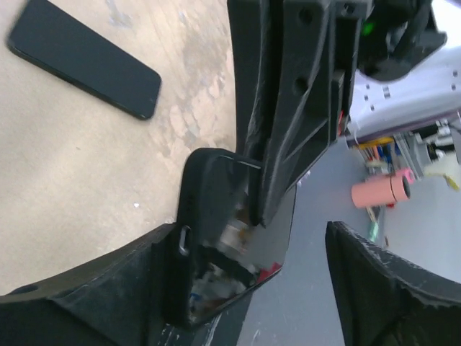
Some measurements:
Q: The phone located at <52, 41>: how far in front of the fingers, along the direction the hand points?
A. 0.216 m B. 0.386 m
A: A
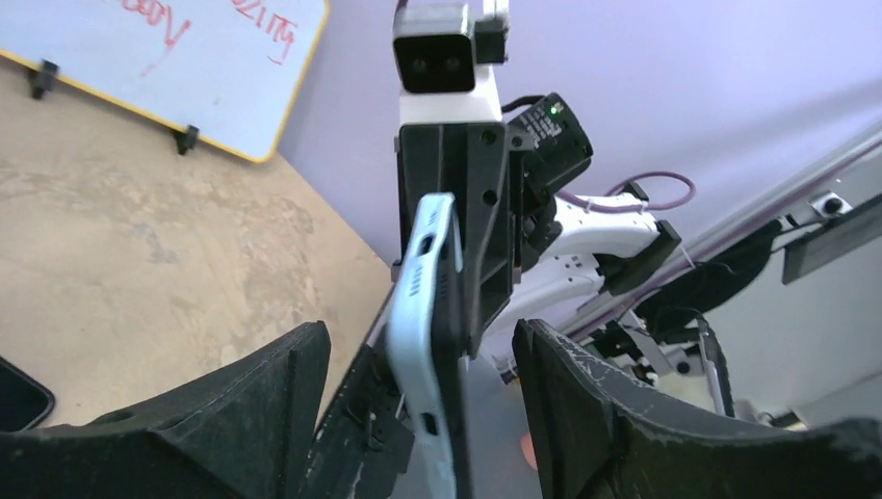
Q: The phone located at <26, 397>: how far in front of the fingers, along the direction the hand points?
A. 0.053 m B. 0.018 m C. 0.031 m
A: A
